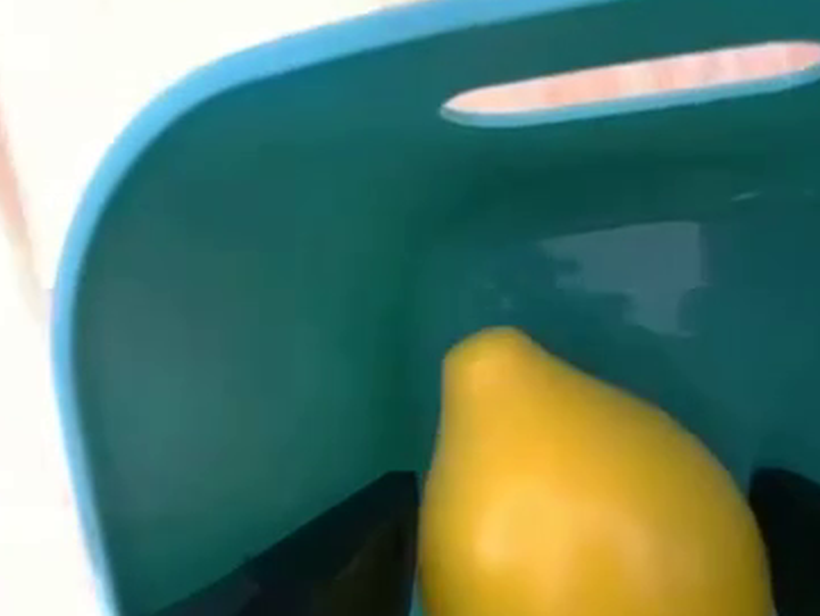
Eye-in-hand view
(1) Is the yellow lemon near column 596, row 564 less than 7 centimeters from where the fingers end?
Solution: Yes.
